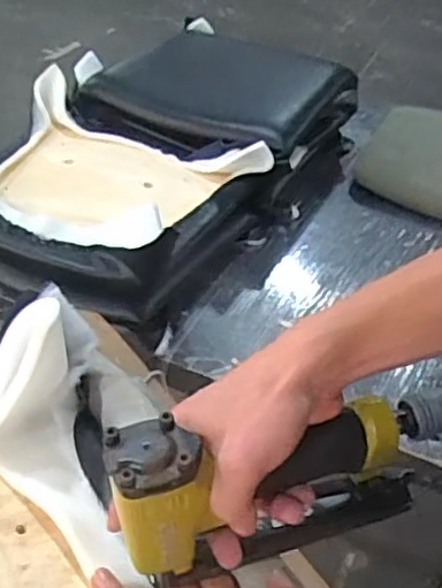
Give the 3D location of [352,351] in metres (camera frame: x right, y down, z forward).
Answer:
(0.070, 0.031, 0.382)

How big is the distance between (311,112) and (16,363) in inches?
42.05

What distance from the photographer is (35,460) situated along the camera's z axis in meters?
0.510

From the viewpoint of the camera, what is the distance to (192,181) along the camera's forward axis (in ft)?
4.175

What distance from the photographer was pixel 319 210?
1.469 meters

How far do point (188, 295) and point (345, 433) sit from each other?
807 millimetres

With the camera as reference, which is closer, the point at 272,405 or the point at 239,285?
the point at 272,405

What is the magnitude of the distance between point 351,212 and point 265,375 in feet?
3.694

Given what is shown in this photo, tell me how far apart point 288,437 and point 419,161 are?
1.388 m

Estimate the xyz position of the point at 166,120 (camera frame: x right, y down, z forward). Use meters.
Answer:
(-0.109, -0.340, 1.384)

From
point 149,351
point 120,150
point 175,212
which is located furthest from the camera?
point 120,150

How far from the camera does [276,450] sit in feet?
1.199

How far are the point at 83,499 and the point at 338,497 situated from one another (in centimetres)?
18.1

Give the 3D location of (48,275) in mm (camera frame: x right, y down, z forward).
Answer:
(-279, -30, 1109)

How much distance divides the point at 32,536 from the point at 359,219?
3.660 feet

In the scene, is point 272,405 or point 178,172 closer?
point 272,405

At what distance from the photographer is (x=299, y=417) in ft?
1.222

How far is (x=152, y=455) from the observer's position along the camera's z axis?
361 millimetres

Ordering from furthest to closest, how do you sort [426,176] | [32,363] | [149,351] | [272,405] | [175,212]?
[426,176] > [175,212] > [149,351] > [32,363] > [272,405]

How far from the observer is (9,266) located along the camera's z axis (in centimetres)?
112.6

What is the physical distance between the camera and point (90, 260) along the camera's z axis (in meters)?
1.093

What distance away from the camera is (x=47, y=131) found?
4.548ft
